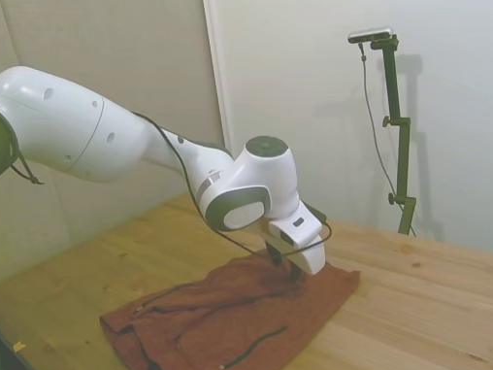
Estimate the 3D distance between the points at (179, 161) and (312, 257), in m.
0.285
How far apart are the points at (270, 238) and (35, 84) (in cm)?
50.2
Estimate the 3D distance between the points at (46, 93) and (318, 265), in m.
0.514
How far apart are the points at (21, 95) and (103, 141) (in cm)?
9.6
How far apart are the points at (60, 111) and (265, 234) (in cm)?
47.0
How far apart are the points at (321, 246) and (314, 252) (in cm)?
1.8
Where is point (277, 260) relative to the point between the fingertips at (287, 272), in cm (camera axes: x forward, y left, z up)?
0.0, 2.3, 2.5
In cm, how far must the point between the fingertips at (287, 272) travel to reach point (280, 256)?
3.5
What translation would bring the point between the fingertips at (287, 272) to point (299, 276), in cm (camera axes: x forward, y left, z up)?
-3.3, -2.1, 0.3
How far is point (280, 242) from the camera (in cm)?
72.8
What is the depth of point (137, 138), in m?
0.490
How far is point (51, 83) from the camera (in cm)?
43.6
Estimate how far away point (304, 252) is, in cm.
66.0
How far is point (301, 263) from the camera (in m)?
0.703
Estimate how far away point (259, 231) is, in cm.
78.4
